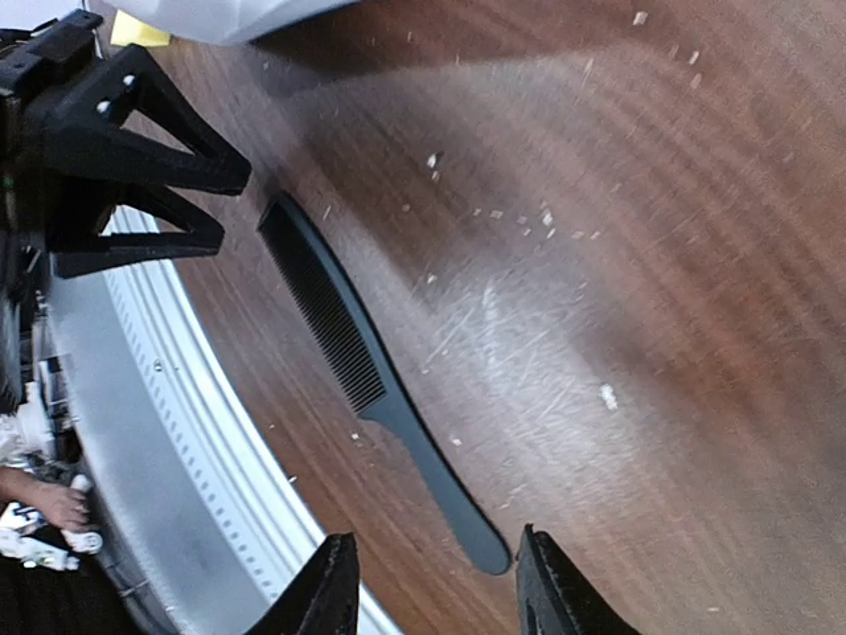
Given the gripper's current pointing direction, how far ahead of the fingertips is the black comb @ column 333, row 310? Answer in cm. 11.8cm
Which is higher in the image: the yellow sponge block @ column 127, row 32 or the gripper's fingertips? the yellow sponge block @ column 127, row 32
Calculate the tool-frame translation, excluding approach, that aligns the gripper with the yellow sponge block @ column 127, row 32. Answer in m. 0.238m left and 0.190m up
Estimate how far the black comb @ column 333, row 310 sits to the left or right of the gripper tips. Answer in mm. 45mm left
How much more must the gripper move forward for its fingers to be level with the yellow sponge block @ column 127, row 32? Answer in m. 0.251m
